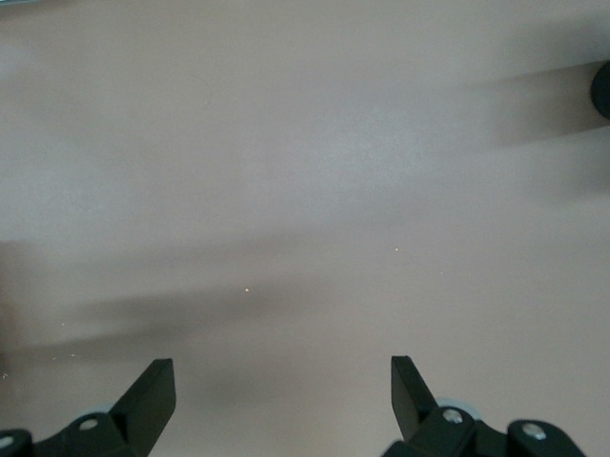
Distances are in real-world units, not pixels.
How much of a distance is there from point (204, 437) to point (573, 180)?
2.395 ft

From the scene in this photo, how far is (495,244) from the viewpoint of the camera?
0.579m

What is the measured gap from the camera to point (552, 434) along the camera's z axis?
92 millimetres

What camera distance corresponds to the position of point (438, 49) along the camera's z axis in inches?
21.75

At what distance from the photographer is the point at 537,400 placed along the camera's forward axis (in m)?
0.603

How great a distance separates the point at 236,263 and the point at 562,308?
0.529 meters

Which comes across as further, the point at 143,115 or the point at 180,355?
the point at 180,355

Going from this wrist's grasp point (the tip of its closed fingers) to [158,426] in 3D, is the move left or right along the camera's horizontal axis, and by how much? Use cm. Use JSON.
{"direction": "left", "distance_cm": 4.3}

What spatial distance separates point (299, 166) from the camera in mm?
575

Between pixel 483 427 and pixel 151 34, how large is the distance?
0.644 metres

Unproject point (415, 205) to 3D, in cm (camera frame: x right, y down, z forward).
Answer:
(16.8, -3.9, 57.7)

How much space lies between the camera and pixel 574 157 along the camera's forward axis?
0.563m

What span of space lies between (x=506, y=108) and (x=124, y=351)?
2.377 feet

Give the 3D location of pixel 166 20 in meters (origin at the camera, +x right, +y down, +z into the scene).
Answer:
(-0.214, -0.319, 0.556)

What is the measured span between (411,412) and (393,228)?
47.5cm

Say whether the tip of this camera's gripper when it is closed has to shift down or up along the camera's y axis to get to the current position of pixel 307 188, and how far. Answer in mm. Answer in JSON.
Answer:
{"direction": "up", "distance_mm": 125}

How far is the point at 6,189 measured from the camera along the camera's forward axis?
1.923 ft

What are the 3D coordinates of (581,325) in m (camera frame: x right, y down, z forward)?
(0.443, 0.154, 0.589)

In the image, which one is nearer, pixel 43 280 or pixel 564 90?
pixel 564 90

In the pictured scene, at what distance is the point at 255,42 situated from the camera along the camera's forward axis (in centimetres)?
55.7

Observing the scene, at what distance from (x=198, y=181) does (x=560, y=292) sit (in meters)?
0.603

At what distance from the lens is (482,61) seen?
1.814 feet

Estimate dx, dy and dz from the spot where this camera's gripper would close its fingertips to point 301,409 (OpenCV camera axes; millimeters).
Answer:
(1, 241, 450)

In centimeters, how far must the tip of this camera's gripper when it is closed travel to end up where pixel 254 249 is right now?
43.2
